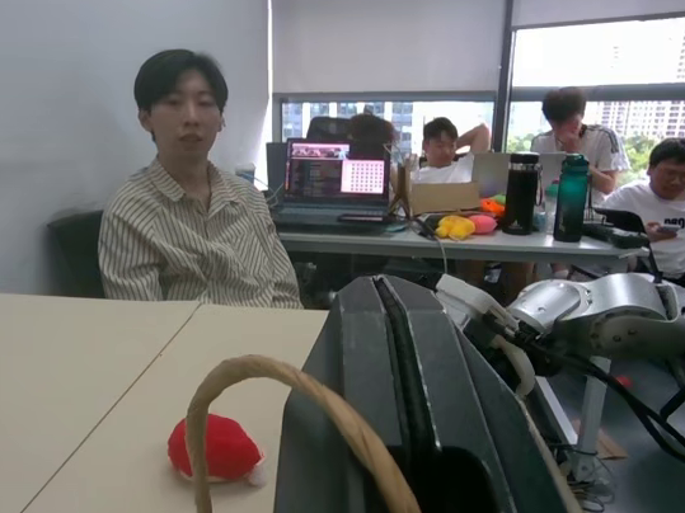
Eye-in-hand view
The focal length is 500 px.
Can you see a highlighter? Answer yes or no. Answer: No
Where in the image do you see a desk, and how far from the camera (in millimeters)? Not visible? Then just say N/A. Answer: <450, 248>, 1159 mm
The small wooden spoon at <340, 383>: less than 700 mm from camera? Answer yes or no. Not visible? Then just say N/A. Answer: N/A
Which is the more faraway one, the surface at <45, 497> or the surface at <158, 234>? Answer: surface at <158, 234>
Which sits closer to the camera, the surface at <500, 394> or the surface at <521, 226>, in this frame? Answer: surface at <500, 394>
